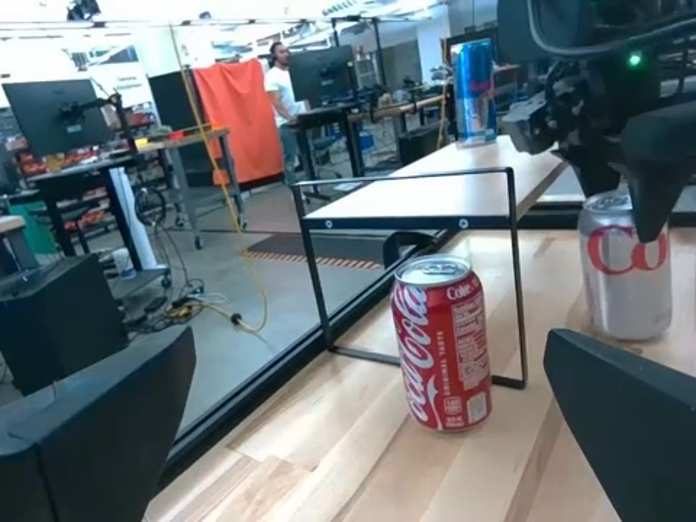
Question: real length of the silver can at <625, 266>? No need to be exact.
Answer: My estimate is 130 millimeters.

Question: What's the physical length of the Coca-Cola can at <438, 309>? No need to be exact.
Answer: 127 millimeters or so.

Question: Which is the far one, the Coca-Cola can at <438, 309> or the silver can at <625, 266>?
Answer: Probably the silver can.

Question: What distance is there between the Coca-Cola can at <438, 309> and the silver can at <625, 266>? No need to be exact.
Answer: 187 millimeters or so.

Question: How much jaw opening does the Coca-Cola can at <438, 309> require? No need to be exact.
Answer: It's about 61 millimeters across.

